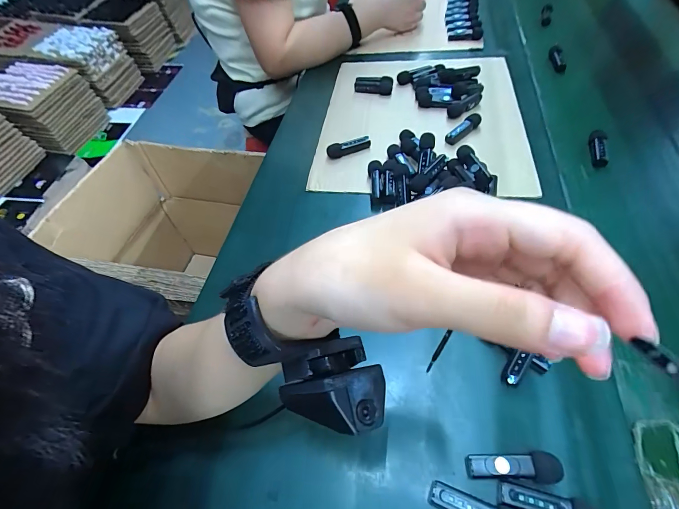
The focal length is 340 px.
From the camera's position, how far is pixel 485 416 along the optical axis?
279 mm

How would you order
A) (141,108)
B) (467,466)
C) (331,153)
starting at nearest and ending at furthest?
(467,466)
(331,153)
(141,108)

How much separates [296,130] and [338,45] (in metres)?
0.243

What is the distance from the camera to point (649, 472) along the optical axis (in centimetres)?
25.6

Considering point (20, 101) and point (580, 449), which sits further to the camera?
point (20, 101)

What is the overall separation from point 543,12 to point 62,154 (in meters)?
2.033

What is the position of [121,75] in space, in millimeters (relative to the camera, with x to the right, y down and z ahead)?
(-1388, -1140, 2144)

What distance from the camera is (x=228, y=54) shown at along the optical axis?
0.777 meters

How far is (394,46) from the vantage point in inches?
26.80

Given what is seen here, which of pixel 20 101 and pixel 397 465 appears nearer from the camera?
pixel 397 465

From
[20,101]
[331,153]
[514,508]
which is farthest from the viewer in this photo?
[20,101]

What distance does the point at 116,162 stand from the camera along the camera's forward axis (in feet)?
2.444

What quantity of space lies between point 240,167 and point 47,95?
1770 millimetres

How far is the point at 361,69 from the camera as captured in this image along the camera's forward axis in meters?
0.643

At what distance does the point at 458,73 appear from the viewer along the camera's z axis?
1.771 feet

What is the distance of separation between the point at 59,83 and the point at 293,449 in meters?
2.363

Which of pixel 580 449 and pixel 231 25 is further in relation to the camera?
pixel 231 25

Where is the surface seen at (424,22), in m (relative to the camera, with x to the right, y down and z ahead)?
(0.181, -0.493, 0.714)

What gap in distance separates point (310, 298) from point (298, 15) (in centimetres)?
76.8

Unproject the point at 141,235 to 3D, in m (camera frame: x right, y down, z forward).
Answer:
(-0.519, -0.050, 0.882)

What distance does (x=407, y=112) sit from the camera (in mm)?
562

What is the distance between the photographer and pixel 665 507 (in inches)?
9.55

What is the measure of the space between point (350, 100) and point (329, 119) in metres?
0.051
